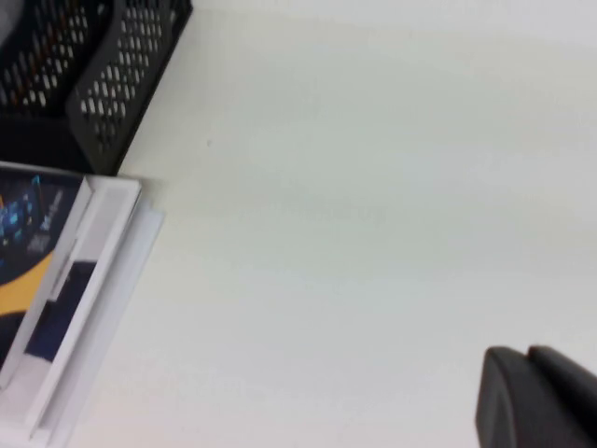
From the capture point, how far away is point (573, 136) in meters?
0.529

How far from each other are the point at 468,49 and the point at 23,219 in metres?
0.470

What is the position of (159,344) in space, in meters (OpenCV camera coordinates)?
(-0.103, 0.081, 0.429)

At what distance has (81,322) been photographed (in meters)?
0.416

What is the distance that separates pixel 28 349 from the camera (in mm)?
404

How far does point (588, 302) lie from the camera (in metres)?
0.433

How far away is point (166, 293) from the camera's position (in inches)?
17.86

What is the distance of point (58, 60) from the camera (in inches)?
23.73

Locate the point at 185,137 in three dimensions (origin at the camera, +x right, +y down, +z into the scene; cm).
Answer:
(-10.6, -9.9, 54.8)

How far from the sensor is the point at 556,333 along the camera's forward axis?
419 millimetres

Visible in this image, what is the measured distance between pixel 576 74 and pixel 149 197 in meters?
0.444

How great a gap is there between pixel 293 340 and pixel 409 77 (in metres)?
0.315

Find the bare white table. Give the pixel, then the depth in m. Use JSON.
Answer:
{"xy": [373, 234], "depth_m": 0.477}

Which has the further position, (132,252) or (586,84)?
(586,84)

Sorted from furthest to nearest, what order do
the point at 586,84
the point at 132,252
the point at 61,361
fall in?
the point at 586,84 → the point at 132,252 → the point at 61,361

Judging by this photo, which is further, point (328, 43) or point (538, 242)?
point (328, 43)

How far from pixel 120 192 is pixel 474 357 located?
1.029 feet

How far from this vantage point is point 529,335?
41.9 centimetres
